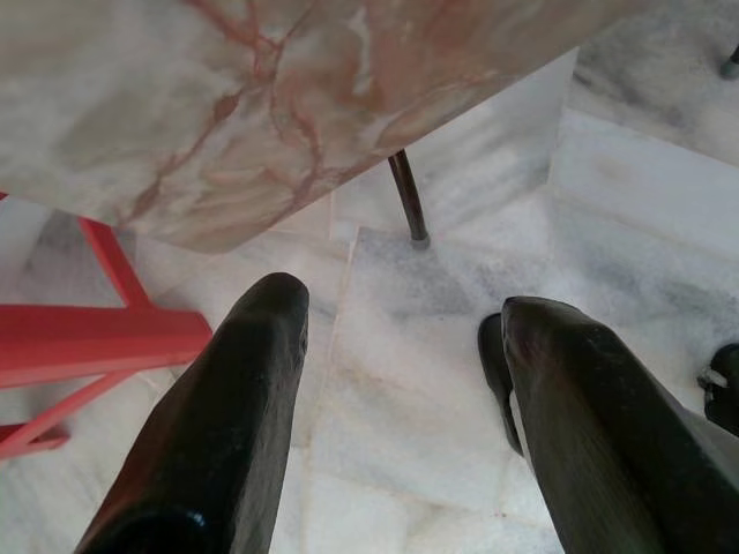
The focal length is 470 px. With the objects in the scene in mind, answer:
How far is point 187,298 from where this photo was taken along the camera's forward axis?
2.293ft

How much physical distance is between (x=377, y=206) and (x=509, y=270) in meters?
0.203

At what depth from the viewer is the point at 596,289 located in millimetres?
618

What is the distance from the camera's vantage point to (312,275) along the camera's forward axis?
0.672 metres

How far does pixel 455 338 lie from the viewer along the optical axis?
639mm

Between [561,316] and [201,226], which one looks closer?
[561,316]

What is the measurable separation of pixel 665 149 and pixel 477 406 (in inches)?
16.74

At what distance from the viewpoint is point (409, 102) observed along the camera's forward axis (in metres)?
0.334

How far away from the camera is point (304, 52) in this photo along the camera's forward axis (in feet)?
0.755

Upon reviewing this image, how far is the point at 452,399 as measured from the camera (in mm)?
635

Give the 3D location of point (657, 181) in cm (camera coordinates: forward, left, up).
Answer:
(61.5, -38.1, 12.7)

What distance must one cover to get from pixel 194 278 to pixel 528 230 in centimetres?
48.5

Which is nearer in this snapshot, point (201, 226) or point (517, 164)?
point (201, 226)

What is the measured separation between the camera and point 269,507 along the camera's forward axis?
2.77 inches

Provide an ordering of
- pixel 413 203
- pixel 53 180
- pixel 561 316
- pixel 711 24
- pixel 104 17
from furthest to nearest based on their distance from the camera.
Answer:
pixel 711 24 → pixel 413 203 → pixel 53 180 → pixel 104 17 → pixel 561 316

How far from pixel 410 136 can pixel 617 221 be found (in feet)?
1.232

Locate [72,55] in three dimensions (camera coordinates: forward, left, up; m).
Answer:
(0.169, 0.108, 0.081)

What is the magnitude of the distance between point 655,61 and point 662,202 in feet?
0.629

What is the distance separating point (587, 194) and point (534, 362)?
2.009 ft

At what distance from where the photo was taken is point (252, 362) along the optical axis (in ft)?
0.224

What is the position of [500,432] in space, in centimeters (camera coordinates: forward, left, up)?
(62.6, -17.4, -20.7)

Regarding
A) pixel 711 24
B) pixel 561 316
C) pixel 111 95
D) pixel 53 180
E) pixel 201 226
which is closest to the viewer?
pixel 561 316
